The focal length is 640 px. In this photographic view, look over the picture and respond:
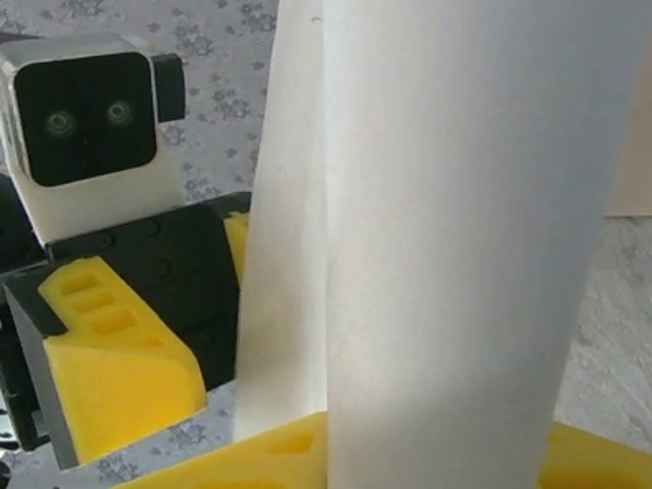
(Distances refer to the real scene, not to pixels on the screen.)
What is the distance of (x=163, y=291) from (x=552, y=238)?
0.623 feet

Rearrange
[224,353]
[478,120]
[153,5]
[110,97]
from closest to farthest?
[478,120] < [110,97] < [224,353] < [153,5]

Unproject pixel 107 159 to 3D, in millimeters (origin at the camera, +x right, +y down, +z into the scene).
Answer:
(-71, -28, 217)

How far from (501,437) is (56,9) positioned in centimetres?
81.3

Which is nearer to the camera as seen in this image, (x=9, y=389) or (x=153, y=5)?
(x=9, y=389)

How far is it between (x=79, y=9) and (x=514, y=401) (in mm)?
811

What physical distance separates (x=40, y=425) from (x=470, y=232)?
210 millimetres

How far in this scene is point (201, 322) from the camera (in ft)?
0.755

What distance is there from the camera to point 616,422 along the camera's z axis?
0.392 meters

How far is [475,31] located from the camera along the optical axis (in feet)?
0.138

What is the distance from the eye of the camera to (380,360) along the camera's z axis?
5.4cm

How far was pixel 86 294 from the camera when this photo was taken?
0.591 ft

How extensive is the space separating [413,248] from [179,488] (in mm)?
42

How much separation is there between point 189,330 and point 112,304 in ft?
0.178

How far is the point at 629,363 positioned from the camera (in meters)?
0.393

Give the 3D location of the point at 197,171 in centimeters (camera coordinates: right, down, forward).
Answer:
(-15.6, -9.1, 80.8)

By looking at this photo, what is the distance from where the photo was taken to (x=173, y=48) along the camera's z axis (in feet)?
2.574

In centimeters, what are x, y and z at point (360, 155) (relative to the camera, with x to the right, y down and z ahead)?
(0.3, -0.7, 5.0)

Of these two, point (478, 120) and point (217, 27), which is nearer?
point (478, 120)

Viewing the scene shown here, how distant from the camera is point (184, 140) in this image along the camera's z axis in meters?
0.800

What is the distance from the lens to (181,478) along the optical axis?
75 mm

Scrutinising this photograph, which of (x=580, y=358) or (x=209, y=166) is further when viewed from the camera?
(x=209, y=166)

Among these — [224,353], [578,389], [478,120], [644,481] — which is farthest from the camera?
[578,389]
